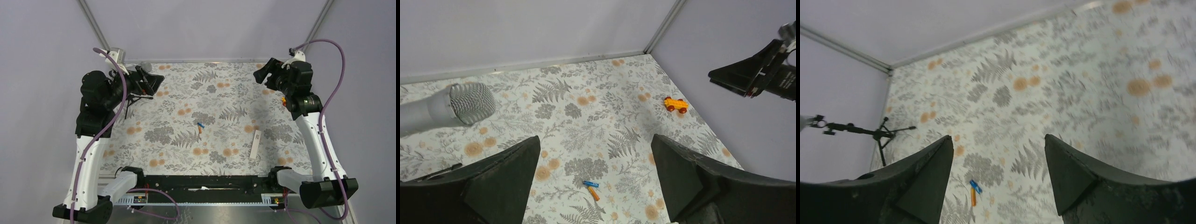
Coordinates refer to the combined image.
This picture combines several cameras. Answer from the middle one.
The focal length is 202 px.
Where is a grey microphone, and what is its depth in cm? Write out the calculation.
Position in the image: (451, 106)
Opposite edges: (443, 89), (448, 127)
Apparent size = √((448 - 443)² + (127 - 89)²) = 38 px
Physical size ≈ 3.9 cm
Depth = focal length × physical size / apparent size = 202 × 3.9 / 38 = 20.7 cm
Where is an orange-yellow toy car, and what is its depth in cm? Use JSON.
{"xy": [675, 104], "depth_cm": 83.7}
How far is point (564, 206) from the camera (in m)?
0.500
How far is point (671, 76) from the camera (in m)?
0.985
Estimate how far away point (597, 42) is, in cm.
82.2
